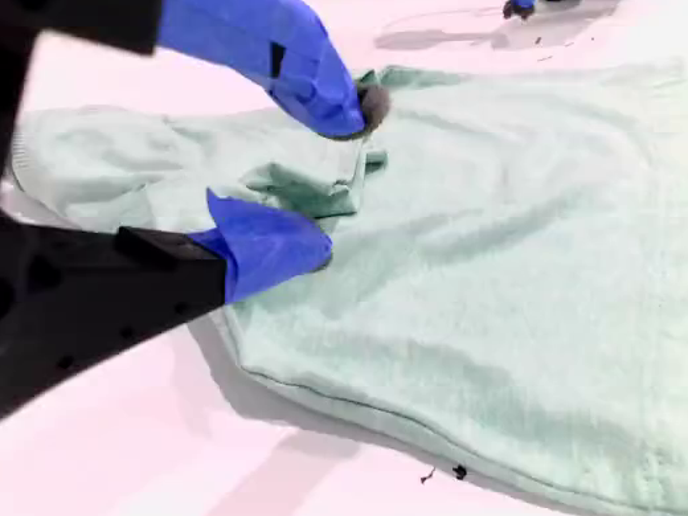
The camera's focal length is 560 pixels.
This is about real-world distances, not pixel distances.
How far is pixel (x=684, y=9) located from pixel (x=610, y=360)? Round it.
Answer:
14 inches.
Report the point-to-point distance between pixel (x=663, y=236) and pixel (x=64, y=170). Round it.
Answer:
8 inches.
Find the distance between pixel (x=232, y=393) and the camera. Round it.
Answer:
6 inches.
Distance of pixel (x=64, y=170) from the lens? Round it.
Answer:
9 inches.
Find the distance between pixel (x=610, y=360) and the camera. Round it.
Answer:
5 inches.
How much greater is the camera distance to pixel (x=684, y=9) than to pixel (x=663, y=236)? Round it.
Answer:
8 inches.
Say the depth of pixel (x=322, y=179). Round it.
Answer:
8 inches.
